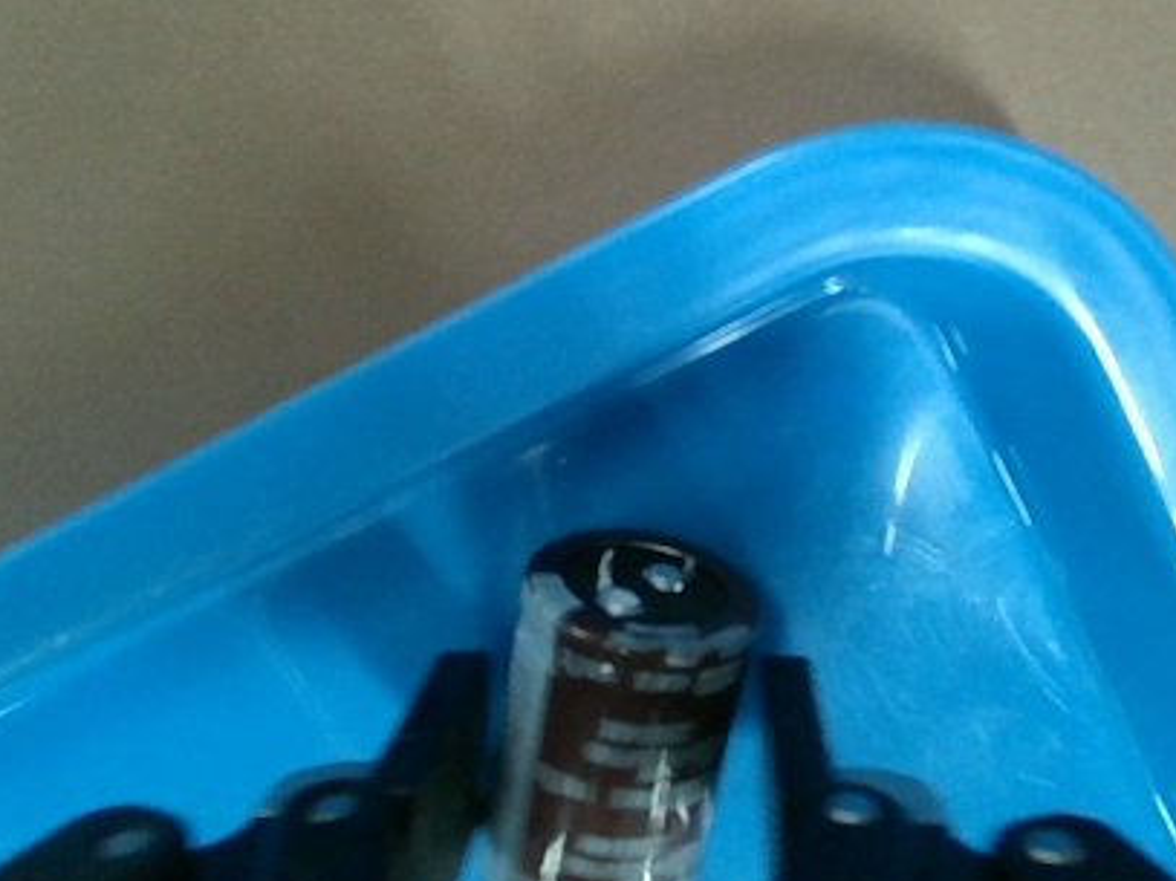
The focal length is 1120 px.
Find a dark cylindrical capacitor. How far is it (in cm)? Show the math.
Position in the image: (634, 639)
Edge pixels: (507, 726), (718, 760)
Size in pixels = sqrt((718 - 507)^2 + (760 - 726)^2) = 214 px
Actual size ≈ 2.6 cm
Depth = focal length * actual size / size in pixels = 1120 * 2.6 / 214 = 13.6 cm
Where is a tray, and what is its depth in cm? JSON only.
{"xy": [897, 365], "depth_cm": 14.9}
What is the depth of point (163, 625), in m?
0.16
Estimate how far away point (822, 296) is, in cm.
14.6
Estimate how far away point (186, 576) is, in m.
0.12
